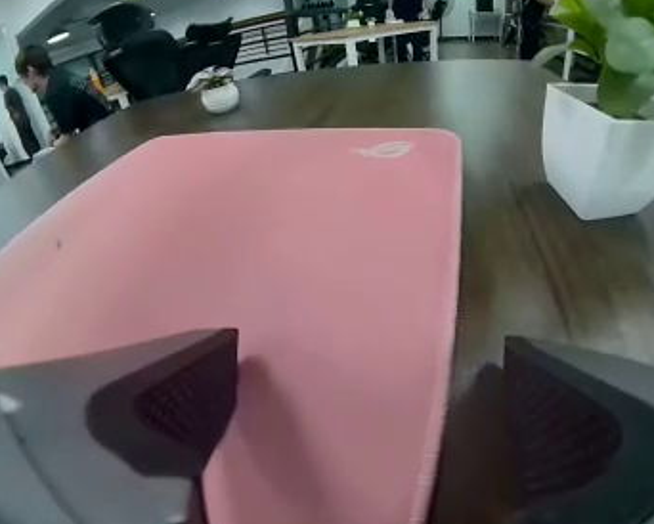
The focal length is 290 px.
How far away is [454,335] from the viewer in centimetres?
11.4

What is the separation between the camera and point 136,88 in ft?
3.406

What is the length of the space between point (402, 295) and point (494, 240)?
0.210 ft

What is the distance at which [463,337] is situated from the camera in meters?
0.113

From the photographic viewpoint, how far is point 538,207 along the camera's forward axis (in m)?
0.149

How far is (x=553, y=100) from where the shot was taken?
0.383 feet

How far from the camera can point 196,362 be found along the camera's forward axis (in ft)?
0.258

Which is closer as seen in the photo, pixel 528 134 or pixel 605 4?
pixel 605 4

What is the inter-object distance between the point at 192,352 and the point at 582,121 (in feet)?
0.625

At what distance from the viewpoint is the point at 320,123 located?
31.9 centimetres

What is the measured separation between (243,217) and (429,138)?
17.5 centimetres

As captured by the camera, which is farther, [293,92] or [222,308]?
[293,92]

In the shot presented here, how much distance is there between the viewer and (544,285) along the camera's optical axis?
0.116 metres

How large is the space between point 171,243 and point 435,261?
172mm

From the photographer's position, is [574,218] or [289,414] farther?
[574,218]

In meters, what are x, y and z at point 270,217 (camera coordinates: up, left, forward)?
(0.030, 0.039, 0.193)

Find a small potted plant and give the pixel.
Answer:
(633,92)

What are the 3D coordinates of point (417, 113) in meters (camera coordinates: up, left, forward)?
(0.171, -0.105, 0.291)
